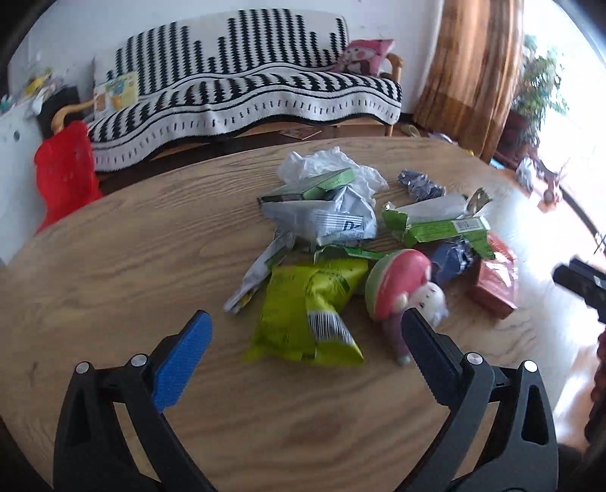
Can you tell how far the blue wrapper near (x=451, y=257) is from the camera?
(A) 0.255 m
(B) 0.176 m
B
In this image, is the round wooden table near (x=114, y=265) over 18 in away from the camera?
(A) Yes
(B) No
B
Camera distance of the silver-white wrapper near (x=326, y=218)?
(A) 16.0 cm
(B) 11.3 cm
A
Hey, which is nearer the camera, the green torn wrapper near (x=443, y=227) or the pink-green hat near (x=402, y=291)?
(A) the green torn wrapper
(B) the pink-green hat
B
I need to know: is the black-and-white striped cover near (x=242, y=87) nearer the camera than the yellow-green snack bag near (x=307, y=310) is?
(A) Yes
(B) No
B
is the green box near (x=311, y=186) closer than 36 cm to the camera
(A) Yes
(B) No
A
